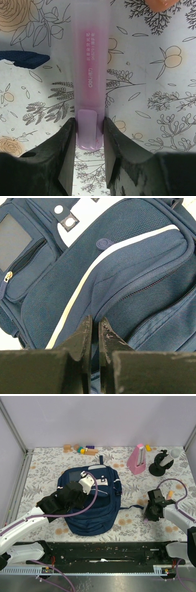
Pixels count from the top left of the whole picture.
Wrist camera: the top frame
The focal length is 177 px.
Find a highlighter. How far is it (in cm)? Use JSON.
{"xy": [89, 61], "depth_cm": 11.2}
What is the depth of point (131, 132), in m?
0.155
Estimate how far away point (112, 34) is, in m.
0.116
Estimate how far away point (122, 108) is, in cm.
14.4
